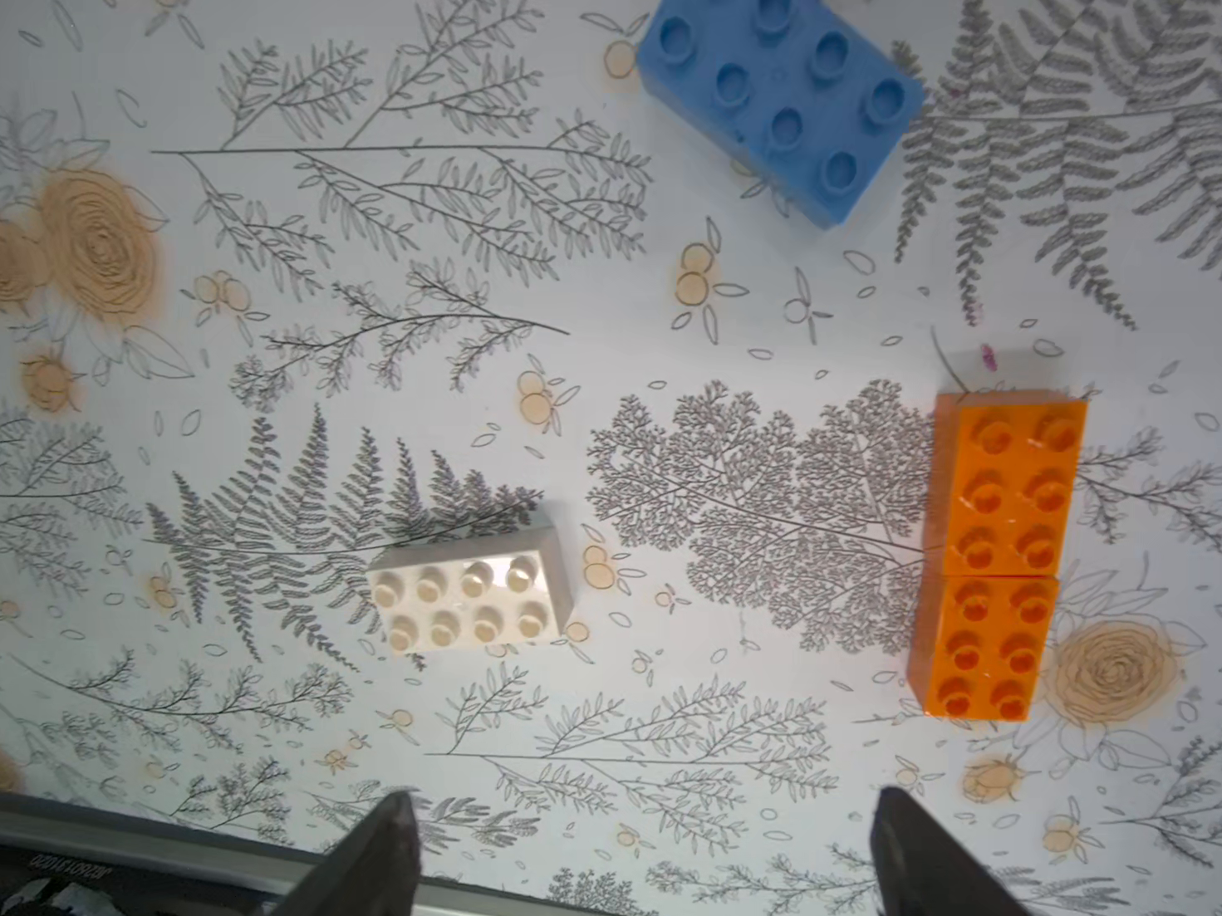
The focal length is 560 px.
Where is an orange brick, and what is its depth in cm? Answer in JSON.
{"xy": [981, 631], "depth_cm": 17.0}
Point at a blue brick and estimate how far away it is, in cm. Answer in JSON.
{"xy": [787, 88], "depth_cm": 13.3}
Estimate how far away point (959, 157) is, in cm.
14.9
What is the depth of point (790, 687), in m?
0.206
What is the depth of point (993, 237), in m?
0.154
